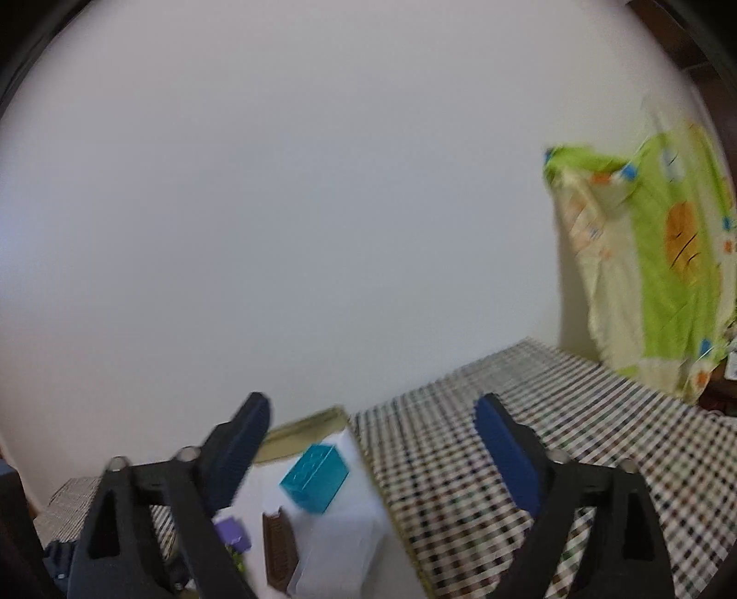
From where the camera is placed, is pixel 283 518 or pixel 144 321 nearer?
pixel 283 518

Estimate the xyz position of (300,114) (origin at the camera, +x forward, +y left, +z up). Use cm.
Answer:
(30.1, 9.7, 26.3)

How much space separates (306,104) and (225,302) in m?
0.286

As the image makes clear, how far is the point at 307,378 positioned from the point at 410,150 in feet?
1.112

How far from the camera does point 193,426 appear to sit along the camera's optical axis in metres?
0.336

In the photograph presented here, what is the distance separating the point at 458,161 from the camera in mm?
361

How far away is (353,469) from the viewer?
0.255 m

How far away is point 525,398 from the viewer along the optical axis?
27.8 centimetres

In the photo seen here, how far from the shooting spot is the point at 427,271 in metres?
0.378

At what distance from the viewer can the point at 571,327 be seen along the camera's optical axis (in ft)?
1.503

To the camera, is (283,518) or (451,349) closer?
(283,518)

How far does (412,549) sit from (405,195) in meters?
0.384

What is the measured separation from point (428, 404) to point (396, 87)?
0.448 meters

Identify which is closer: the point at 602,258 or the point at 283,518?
the point at 283,518

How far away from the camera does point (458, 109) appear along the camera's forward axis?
0.346 metres

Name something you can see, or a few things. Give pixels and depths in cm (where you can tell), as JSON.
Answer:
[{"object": "green patterned cloth", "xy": [645, 277]}, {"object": "comb", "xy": [278, 549], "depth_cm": 16.2}, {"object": "teal brick", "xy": [315, 477], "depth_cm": 20.4}, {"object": "purple block", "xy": [232, 530], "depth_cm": 18.3}]

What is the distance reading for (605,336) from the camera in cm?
33.7

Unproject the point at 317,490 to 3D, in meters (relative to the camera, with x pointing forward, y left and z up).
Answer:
(0.201, 0.046, -0.146)
